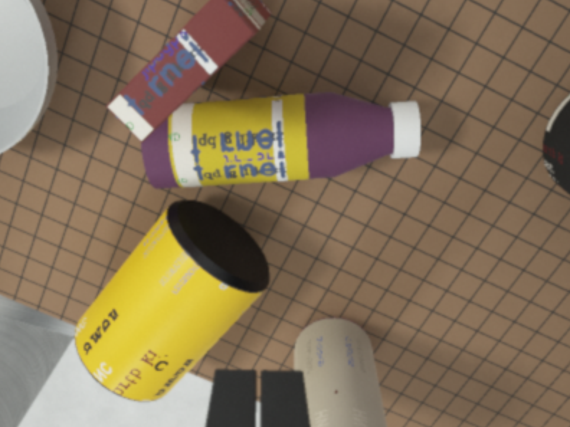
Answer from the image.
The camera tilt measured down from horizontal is 68°.
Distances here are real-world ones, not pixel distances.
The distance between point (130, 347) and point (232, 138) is 131 mm.
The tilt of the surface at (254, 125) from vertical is 56°.
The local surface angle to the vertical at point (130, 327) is 67°.
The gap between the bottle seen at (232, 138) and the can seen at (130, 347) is 9 mm.
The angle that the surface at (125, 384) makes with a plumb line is 82°.
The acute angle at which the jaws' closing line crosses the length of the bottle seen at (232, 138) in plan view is 6°.
